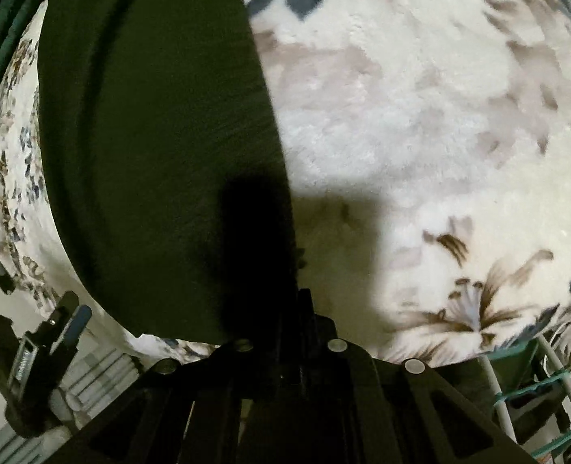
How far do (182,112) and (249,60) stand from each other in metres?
0.045

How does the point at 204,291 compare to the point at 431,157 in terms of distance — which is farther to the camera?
the point at 204,291

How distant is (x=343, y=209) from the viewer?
0.383 feet

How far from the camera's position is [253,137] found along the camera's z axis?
0.365ft

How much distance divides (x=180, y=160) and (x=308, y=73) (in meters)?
0.080

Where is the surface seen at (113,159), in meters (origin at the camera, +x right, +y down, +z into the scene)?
(-0.120, -0.049, 0.138)

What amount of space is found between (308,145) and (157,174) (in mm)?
89

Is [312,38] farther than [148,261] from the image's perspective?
No

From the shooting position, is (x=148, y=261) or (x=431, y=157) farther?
(x=148, y=261)

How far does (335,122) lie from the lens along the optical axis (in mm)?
105

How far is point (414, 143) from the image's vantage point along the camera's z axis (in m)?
0.099

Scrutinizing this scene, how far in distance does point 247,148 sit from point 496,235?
139 mm

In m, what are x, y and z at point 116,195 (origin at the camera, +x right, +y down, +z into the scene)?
(-0.121, -0.026, 0.148)

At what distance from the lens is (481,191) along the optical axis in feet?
0.313

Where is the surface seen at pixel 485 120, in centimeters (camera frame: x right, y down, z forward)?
(9.9, -5.5, 8.4)

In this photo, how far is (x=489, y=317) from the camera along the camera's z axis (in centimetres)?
11.2

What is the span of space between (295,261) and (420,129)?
9.1 centimetres

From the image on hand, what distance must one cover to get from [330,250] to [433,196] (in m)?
0.059

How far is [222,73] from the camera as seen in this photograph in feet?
0.336

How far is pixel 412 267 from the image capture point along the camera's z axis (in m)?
0.116

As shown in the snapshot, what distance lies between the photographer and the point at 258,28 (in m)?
0.095
